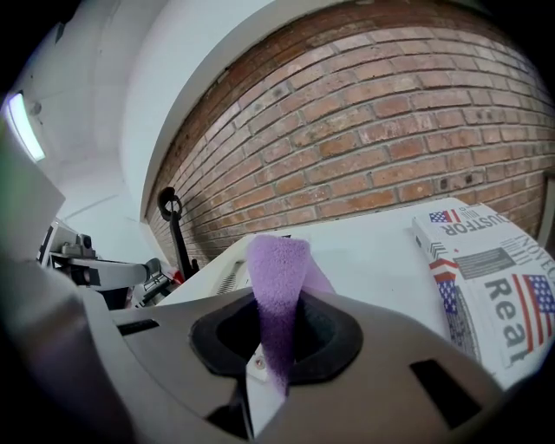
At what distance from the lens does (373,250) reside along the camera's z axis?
8.39 inches

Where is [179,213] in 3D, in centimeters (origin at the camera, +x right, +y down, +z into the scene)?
(-60.1, -4.2, 67.4)

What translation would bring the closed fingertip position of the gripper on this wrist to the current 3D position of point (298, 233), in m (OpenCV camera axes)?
(0.071, -0.011, 0.318)

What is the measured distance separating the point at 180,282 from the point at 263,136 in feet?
5.42

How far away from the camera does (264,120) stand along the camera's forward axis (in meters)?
0.38

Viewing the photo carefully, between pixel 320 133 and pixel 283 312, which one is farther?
pixel 320 133

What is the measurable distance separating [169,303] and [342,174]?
24.42 inches

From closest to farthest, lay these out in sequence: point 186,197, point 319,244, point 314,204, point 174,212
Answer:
point 319,244 → point 314,204 → point 174,212 → point 186,197

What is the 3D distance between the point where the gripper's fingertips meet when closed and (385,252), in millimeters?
213

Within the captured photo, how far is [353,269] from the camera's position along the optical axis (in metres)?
0.20

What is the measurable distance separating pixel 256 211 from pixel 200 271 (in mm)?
318

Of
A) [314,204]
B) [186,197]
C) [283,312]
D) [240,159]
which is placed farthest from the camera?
[186,197]

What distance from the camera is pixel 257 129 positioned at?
0.40 metres

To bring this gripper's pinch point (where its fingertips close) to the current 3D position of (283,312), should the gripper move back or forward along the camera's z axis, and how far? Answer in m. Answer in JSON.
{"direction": "back", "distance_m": 0.035}

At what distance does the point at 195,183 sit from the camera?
67.2 cm

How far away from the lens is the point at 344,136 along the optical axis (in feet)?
0.99

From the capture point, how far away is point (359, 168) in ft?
1.05

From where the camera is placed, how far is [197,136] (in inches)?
21.00

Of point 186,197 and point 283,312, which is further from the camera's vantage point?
point 186,197

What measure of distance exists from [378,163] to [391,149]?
0.176 feet

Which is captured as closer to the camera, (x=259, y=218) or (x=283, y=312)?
(x=283, y=312)

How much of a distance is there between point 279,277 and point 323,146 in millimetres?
385

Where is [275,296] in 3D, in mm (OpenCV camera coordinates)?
(-2, 45, 72)

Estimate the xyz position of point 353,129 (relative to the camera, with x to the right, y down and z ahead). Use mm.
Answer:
(200, -247, 285)

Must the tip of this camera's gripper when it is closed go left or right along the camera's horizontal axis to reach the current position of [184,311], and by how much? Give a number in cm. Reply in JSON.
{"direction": "left", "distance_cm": 3.9}

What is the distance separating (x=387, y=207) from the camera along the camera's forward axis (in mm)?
320

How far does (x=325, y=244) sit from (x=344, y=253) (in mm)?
61
